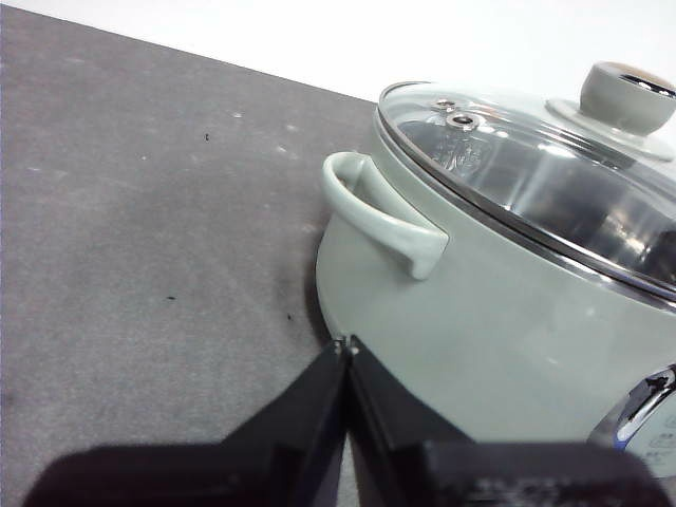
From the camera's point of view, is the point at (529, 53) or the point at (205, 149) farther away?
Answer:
point at (529, 53)
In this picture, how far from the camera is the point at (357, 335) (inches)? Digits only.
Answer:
10.3
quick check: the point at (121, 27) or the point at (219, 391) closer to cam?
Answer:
point at (219, 391)
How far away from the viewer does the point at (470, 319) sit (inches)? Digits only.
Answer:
8.1
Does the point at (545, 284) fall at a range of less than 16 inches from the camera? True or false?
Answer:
True.
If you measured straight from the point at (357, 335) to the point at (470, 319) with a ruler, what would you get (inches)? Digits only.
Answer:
2.9
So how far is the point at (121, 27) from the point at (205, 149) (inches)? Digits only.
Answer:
13.5
